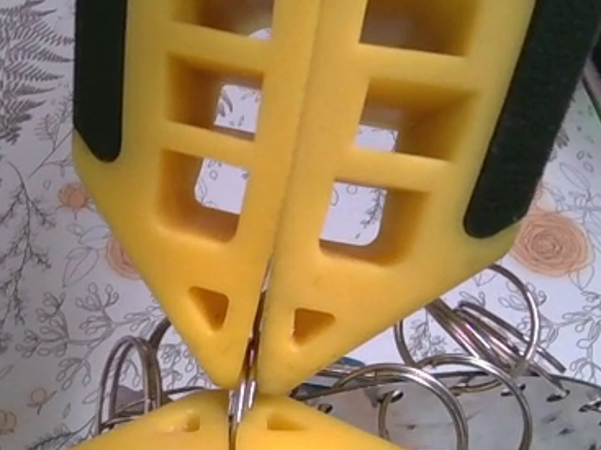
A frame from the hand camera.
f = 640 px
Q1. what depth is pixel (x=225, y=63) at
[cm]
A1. 6.5 centimetres

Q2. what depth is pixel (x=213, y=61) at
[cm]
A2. 6.6 centimetres

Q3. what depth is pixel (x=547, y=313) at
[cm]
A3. 30.8 centimetres

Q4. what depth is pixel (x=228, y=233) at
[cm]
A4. 7.7 centimetres

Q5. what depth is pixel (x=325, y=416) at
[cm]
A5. 8.3 centimetres

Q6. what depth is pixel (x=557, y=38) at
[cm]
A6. 6.3 centimetres

